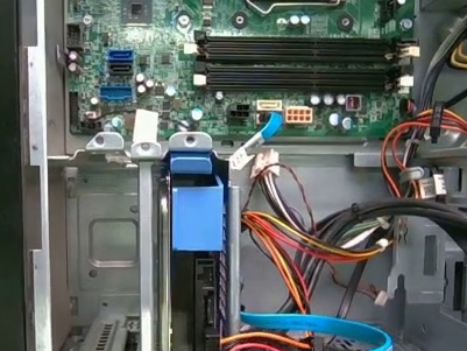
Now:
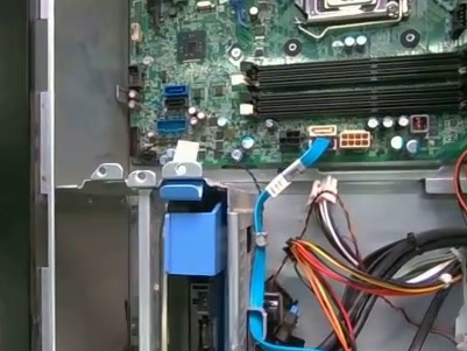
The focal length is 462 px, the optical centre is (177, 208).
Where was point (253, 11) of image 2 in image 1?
out of view
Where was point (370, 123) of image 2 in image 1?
[313, 100]
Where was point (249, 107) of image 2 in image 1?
[202, 78]
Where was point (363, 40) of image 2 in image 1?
[307, 19]
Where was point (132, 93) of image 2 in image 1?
[73, 55]
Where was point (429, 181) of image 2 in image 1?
[357, 155]
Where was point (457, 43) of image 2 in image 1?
[383, 31]
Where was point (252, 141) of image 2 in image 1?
[200, 113]
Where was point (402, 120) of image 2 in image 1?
[340, 99]
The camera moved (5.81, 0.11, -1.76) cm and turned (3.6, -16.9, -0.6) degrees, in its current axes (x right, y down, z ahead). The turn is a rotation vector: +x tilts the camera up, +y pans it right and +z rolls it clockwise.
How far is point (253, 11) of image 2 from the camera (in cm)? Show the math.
Match in image 1: out of view, so can't triangulate
Depth by eye ≈ 31.9 cm
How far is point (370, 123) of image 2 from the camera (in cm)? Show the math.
Match in image 1: (313, 100)
Lens distortion: small
Corrected for the turn = (313, 100) rotated by (-3.6, 16.9, 0.6) degrees = (478, 119)
Shift in x = 478 − 370 = 108 px
Pixels from centre = 478 − 177 = 301 px
Depth = (focal length × move right − pixels from centre × move ahead) ÷ shift = (462 × 5.81 − 301 × (-1.76)) ÷ 108 = (2684.22 − (-529.76)) ÷ 108 = 3213.98 ÷ 108 = 29.8 cm
